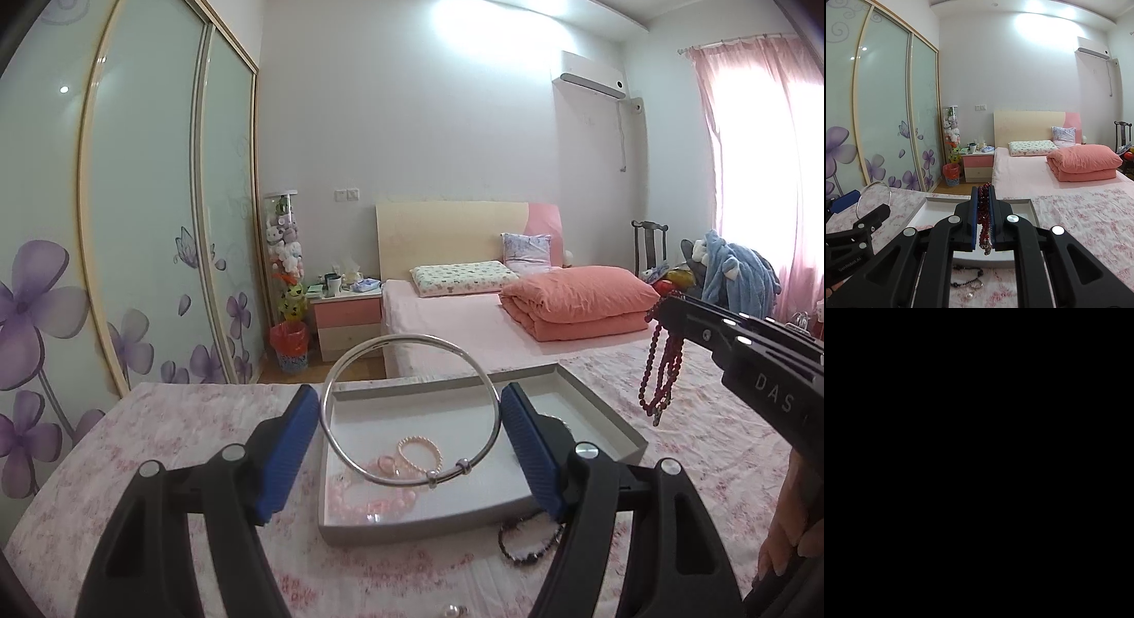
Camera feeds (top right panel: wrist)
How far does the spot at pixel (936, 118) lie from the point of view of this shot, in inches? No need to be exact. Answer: Looks like 87 in.
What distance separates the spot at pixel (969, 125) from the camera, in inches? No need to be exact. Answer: Looks like 92 in.
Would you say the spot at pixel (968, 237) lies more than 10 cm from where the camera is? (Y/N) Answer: N
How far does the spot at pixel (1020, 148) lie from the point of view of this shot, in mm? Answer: About 1882 mm.
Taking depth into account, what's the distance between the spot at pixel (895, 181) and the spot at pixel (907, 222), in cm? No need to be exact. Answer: ~116 cm
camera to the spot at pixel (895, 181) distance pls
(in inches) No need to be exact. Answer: Depth: 50 in.
